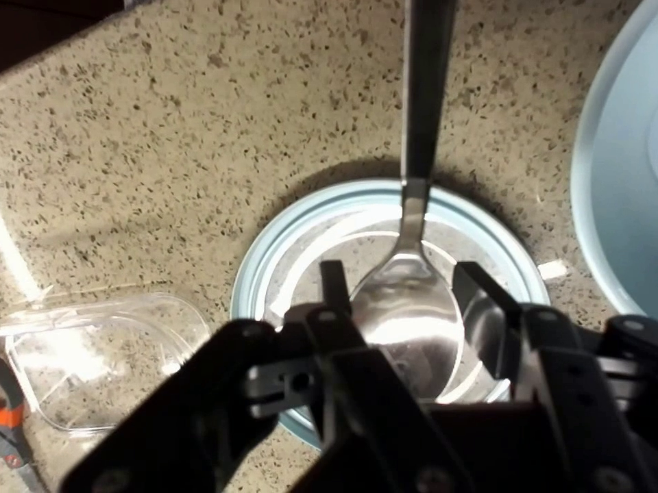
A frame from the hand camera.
1. How far back from the surface at [534, 121] is the surface at [54, 474] along the optical axis?
0.133 m
2. So how far away from us is the surface at [207, 88] in this picture?
0.285 m
3. More than 0.2 m between the camera and the surface at [539, 263]? Write 1 for yes and 0 for no.
1
4. From the camera, how far is the surface at [447, 120]?
0.270 m
5. What's the depth of the surface at [252, 132] in this frame?
0.288 m
